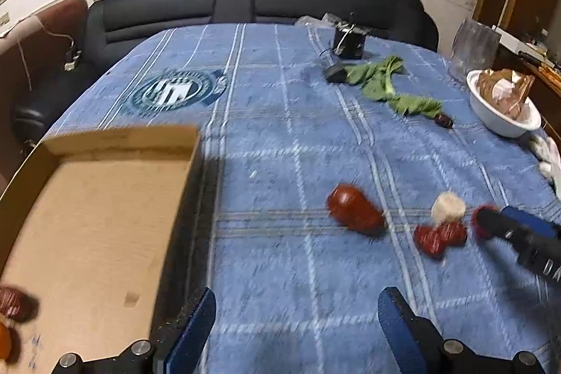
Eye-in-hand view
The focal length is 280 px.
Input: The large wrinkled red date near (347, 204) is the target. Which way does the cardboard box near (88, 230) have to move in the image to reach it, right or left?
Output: right
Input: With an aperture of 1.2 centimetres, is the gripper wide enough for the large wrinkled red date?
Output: no
